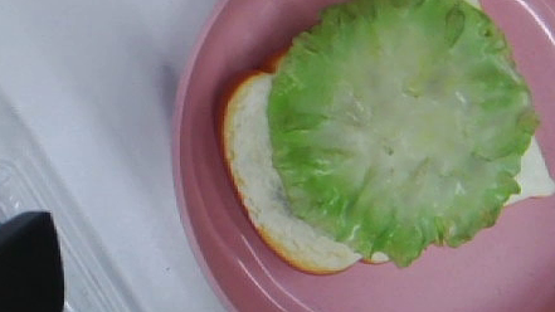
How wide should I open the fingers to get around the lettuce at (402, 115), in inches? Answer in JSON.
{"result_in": 4.4}

